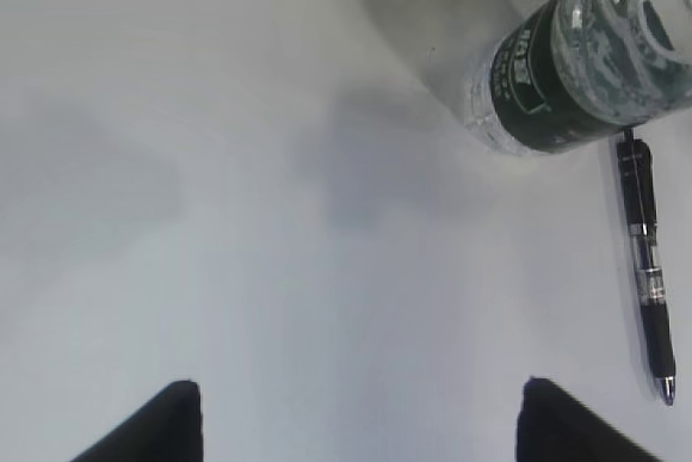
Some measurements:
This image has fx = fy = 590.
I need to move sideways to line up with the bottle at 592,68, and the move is 0.08 meters to the right.
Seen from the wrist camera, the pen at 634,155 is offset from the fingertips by 0.14 meters to the right.
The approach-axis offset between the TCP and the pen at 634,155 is 0.20 meters.
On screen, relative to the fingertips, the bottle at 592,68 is higher.
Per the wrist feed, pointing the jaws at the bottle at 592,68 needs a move up.
